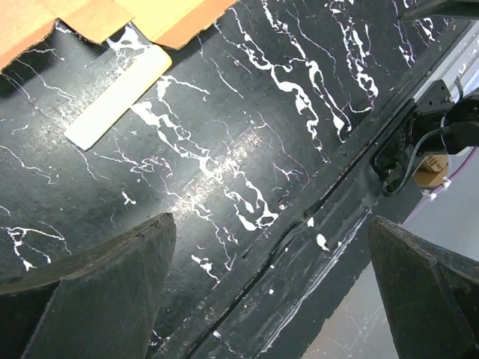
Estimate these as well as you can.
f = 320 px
To get the box at pixel x=9, y=25 more centred, should the arm rotate the camera a bit left?

yes

In a right-to-left scan of the image, is the box at pixel x=9, y=25 met after or before the midpoint?

after

